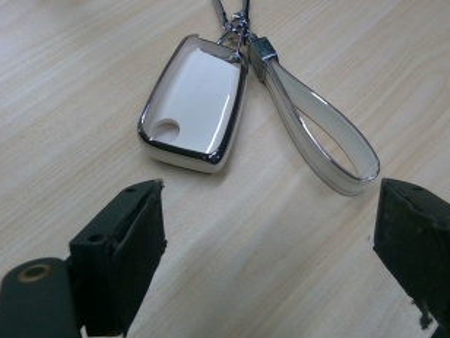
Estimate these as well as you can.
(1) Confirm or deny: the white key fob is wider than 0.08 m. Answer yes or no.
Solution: No
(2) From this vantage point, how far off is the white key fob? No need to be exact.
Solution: 0.14 m
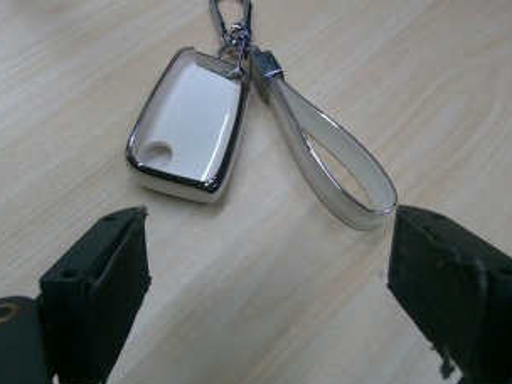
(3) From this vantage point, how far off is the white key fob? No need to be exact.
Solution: 0.15 m
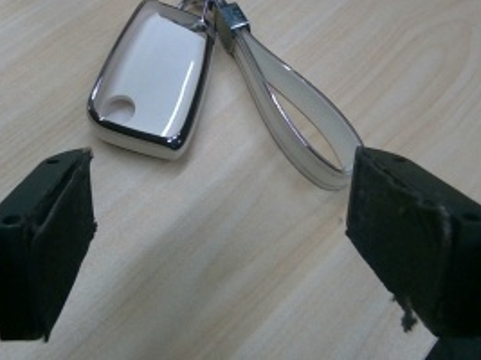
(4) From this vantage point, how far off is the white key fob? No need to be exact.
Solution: 0.15 m
